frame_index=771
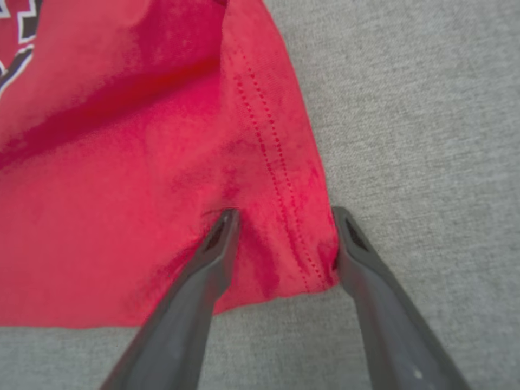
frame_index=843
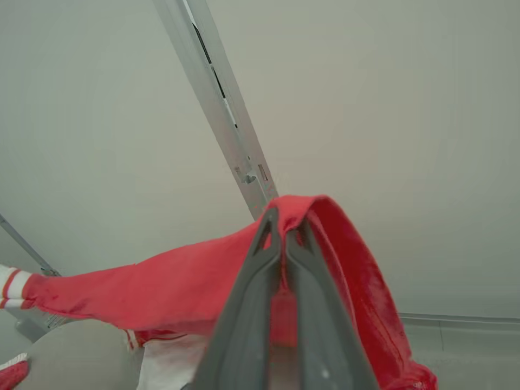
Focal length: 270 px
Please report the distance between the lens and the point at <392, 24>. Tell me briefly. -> Maybe 32.2 cm.
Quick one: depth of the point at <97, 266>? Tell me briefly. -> About 93.5 cm from the camera.
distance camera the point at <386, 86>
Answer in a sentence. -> Its depth is about 36.1 cm.
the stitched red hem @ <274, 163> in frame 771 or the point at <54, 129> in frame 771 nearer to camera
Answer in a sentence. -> The stitched red hem @ <274, 163> in frame 771 is the nearer one.
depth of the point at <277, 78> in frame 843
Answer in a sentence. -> It's about 40.4 cm away.
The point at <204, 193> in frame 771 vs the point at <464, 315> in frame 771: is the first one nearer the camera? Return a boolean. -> false
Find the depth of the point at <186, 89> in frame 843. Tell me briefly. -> Roughly 46.9 cm.
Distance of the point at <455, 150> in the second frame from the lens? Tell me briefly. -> 37.6 cm or so.
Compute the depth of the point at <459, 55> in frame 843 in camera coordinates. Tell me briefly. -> 31.5 cm or so.
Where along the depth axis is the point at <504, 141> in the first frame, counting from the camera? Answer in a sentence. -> I'd say 8.2 cm.
